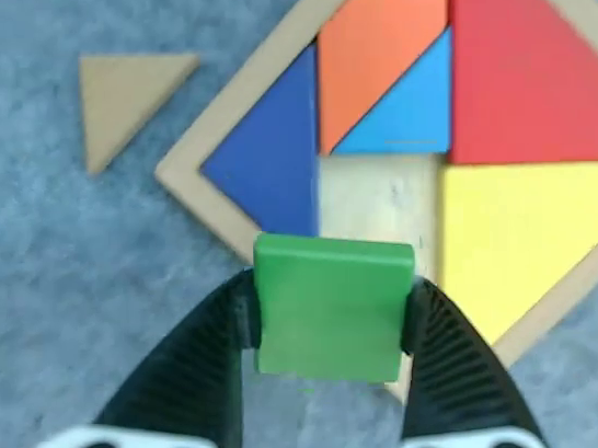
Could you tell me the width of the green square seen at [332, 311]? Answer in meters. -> 0.035 meters.
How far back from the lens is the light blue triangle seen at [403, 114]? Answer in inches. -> 5.5 inches.
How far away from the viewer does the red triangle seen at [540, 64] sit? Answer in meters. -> 0.138 meters.
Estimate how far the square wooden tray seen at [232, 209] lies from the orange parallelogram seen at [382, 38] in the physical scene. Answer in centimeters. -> 6.6 centimeters.
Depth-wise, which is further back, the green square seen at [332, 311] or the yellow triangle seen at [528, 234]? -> The yellow triangle.
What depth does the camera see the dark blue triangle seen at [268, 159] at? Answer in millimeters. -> 144 millimeters.
